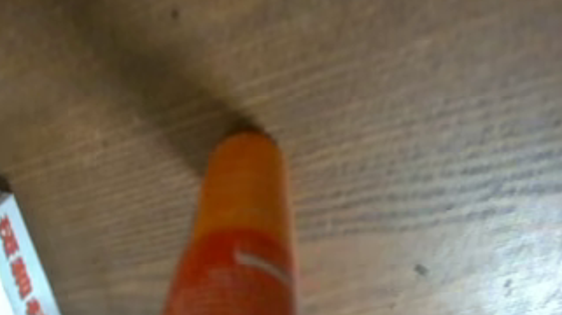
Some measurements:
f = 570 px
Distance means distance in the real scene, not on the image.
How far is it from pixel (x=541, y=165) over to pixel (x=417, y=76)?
approx. 51 mm
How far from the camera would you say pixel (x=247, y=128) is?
approx. 192 mm
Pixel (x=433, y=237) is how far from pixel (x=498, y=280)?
approx. 29 mm
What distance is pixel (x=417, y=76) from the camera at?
approx. 188 mm
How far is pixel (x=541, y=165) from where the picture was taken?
approx. 198 mm
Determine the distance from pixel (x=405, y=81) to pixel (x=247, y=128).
approx. 52 mm
